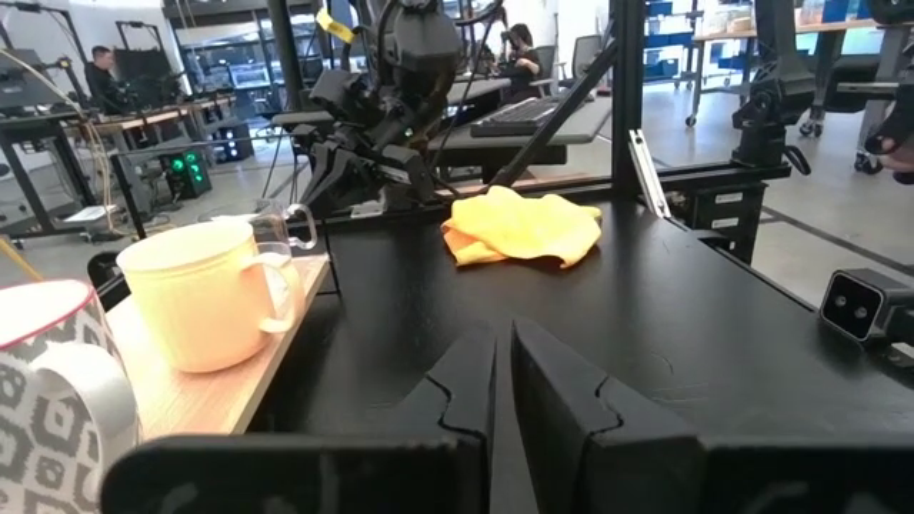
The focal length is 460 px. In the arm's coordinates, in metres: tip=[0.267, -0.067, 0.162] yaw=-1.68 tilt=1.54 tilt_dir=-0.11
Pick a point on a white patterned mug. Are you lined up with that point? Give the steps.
White patterned mug: at (67, 401)
Going straight down, the gripper lands: below the picture
Error right in the picture ≈ -0.180 m
Error up in the picture ≈ 0.062 m
Picture right, in the arm's axes = (cos(yaw), sin(yaw)) = (cos(-1.68), sin(-1.68)) = (-0.109, -0.994)
Picture up, in the arm's axes = (-sin(yaw), cos(yaw)) = (0.994, -0.109)
Move = error right * picture right + error up * picture up = -0.180 * (-0.109, -0.994) + 0.062 * (0.994, -0.109) = (0.081, 0.172) m
New position = tip + move = (0.267, -0.067) + (0.081, 0.172) = (0.348, 0.105) m
Distance to move = sqrt(0.081^2 + 0.172^2) = 0.190 m
Lined up (within 0.02 m)? 0.190 >= 0.02, so no
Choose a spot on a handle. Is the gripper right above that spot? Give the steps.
Handle: at (274, 261)
Going straight down, the gripper lands: below the picture
Error right in the picture ≈ -0.136 m
Error up in the picture ≈ 0.187 m
Picture right, in the arm's axes = (cos(yaw), sin(yaw)) = (cos(-1.68), sin(-1.68)) = (-0.109, -0.994)
Picture up, in the arm's axes = (-sin(yaw), cos(yaw)) = (0.994, -0.109)
Move = error right * picture right + error up * picture up = -0.136 * (-0.109, -0.994) + 0.187 * (0.994, -0.109) = (0.201, 0.115) m
New position = tip + move = (0.267, -0.067) + (0.201, 0.115) = (0.468, 0.048) m
Distance to move = sqrt(0.201^2 + 0.115^2) = 0.232 m
Lined up (within 0.02 m)? 0.232 >= 0.02, so no
